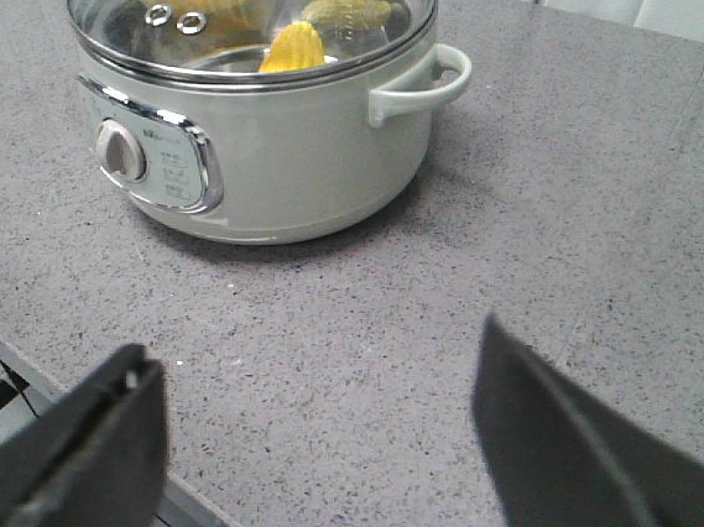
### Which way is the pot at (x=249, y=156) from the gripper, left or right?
Left

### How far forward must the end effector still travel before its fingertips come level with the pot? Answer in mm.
239 mm

